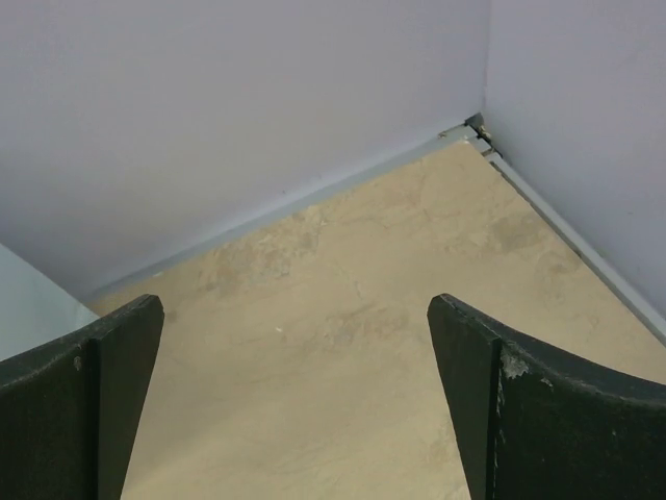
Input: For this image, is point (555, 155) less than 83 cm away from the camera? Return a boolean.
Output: True
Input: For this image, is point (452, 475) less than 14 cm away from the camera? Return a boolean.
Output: False
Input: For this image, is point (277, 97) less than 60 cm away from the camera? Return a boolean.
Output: True
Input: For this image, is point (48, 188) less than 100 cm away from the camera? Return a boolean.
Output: True
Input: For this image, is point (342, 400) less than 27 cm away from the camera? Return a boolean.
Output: False
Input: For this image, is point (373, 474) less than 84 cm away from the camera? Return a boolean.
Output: True
